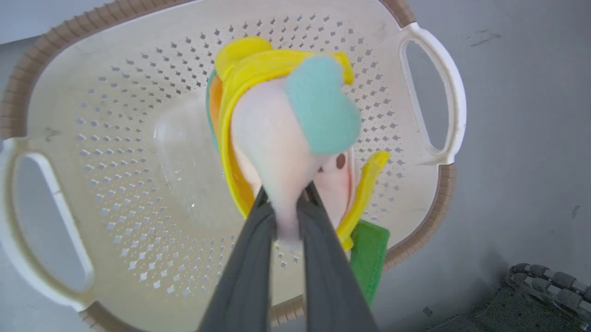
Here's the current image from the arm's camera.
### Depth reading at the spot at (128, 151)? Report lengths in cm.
23.5 centimetres

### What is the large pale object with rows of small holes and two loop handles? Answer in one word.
Basket

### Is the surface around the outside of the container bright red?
No, it is grey.

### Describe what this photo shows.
A pale plastic basket with white handles and a tan rim sits on a grey surface, seen from above. Dark gripper fingers reach in from the bottom, with a blurry white and teal item in front of them. Behind it are soft-looking yellow and pink items and a flat green object, and a black and white checked item lies in the bottom right corner.

